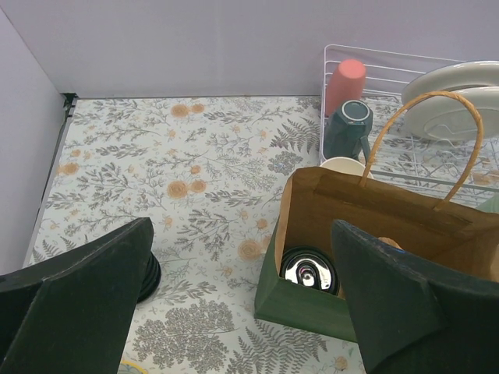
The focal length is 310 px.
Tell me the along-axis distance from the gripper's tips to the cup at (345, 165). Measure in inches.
9.5 inches.
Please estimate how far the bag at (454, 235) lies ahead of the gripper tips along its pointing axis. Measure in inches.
3.5 inches.
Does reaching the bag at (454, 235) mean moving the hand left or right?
Right.
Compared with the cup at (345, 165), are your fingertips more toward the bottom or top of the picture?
Bottom.
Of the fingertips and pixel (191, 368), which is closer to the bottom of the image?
Pixel (191, 368).
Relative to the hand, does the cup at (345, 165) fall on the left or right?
Right.
